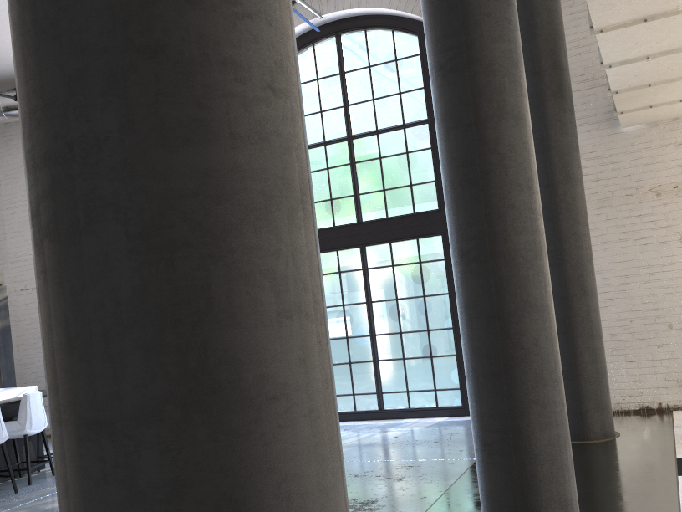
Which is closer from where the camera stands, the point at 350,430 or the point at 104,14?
the point at 104,14

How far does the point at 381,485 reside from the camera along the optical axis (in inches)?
232

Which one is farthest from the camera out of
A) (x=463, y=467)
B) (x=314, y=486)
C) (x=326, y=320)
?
(x=463, y=467)

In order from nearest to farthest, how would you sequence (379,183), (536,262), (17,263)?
(536,262)
(379,183)
(17,263)

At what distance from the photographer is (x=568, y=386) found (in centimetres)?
681

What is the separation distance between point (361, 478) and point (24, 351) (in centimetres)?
722

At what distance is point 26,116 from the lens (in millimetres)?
1264

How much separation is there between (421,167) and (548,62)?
2.52 metres

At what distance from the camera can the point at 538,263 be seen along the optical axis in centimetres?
405

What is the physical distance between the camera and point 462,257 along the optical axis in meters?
4.12

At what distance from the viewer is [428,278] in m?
9.15

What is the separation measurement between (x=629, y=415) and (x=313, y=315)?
7346mm

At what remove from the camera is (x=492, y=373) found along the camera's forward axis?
13.1ft

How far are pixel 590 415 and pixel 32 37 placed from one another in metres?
6.42

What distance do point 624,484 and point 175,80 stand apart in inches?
196

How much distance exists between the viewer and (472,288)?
160 inches

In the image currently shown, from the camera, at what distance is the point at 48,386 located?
4.15 ft

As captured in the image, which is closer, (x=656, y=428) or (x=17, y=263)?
(x=656, y=428)

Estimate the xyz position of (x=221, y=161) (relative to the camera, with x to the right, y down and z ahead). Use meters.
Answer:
(-0.19, -0.15, 1.19)

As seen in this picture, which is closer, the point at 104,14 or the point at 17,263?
the point at 104,14

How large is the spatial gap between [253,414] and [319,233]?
28.0 ft

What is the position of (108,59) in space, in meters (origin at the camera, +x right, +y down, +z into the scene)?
(-0.37, -0.31, 1.17)

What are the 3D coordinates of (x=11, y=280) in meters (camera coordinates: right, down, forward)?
(-5.17, 0.39, 11.46)
